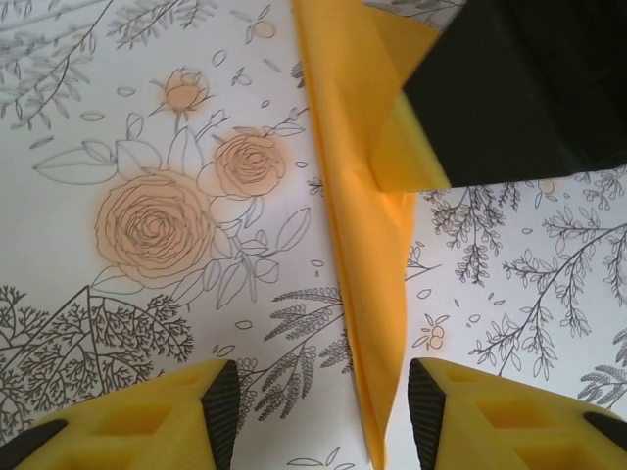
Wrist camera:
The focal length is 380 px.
do i go right to grab the creased orange paper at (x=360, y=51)?
Answer: Yes
Determine if the end effector, advanced 5 centimetres along its pointing direction, would still be short of the creased orange paper.
Answer: Yes
Gripper-frame vertical error to the creased orange paper in cm?
Answer: 7.2 centimetres up
